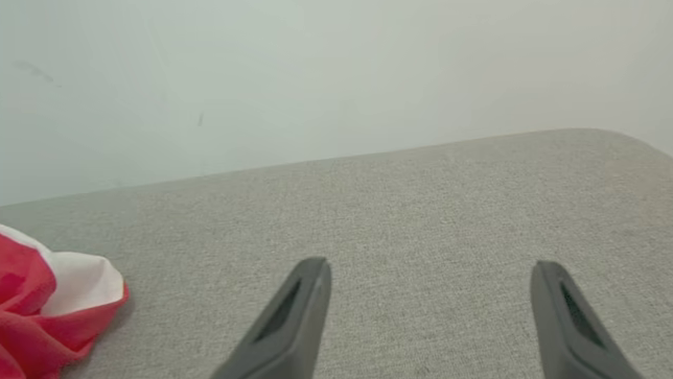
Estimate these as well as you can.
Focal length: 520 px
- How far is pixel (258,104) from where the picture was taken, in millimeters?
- 658 millimeters.
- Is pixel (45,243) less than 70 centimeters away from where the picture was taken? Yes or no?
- Yes.
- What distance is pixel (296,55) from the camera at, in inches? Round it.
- 25 inches.
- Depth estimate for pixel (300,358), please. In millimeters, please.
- 83 millimeters.
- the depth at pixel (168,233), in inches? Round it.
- 14 inches.
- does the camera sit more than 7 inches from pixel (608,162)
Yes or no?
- Yes.
